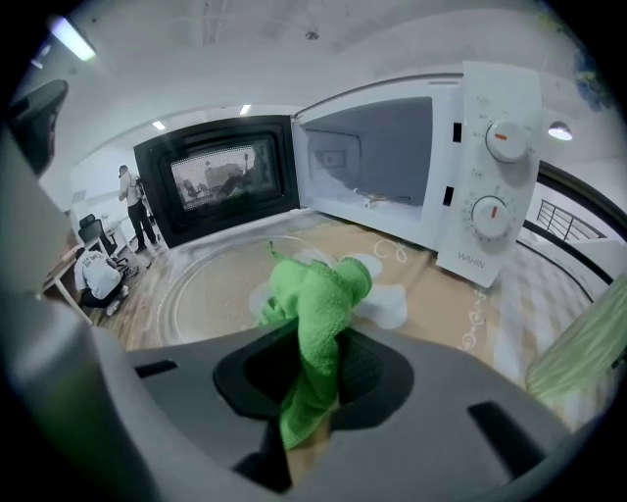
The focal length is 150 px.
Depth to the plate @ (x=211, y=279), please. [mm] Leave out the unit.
189
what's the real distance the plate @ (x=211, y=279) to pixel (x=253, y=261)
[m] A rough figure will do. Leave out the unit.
0.07
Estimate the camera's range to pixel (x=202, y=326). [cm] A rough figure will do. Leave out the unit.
13
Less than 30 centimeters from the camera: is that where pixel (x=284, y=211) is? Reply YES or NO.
NO
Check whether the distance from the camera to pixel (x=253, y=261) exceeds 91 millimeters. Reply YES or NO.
YES
